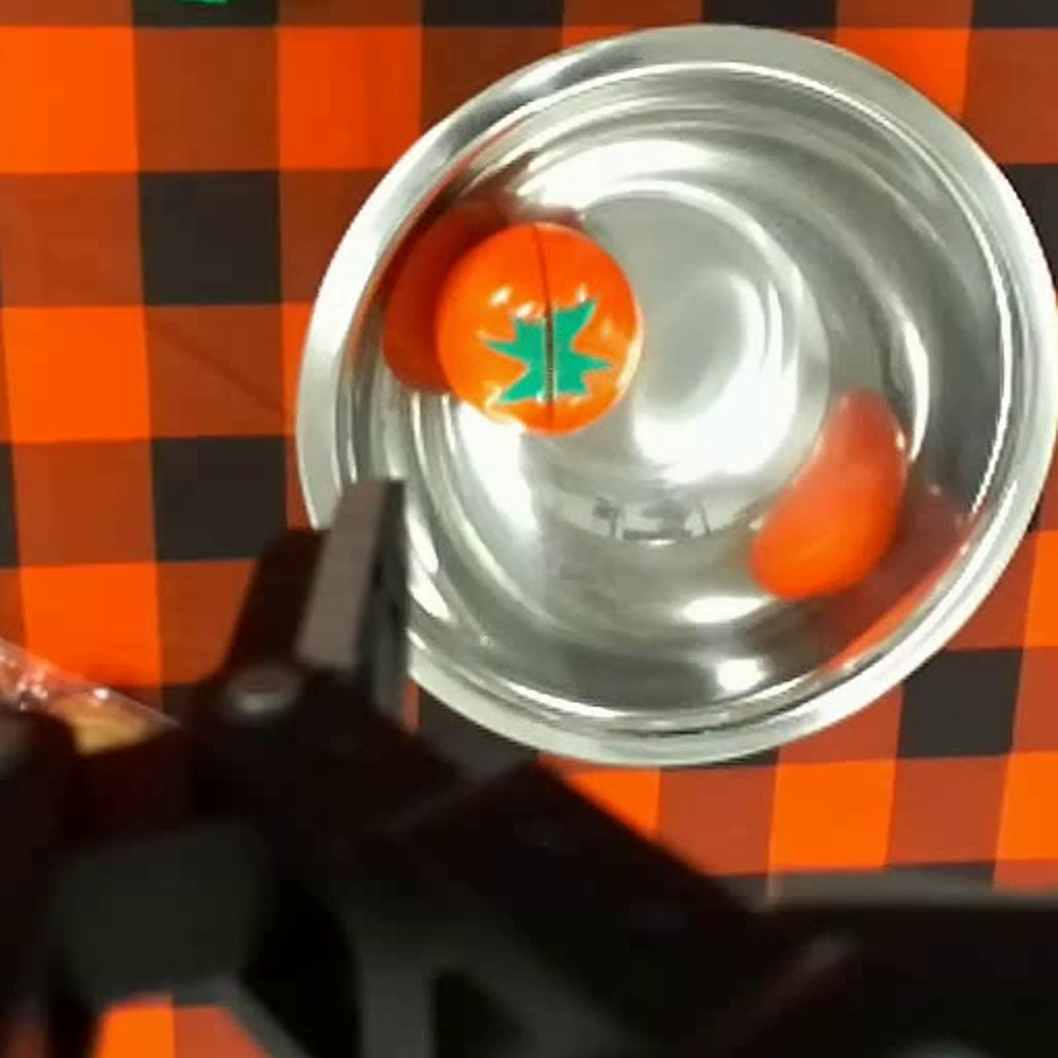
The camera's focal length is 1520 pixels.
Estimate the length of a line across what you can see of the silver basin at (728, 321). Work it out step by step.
Actual size: about 19.4 cm
Edges: (487, 89), (884, 692)
Size in pixels = sqrt((884 - 487)^2 + (692 - 89)^2) = 722 px
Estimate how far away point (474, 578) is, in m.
0.44
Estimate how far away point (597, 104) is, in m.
0.38
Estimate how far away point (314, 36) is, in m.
0.43
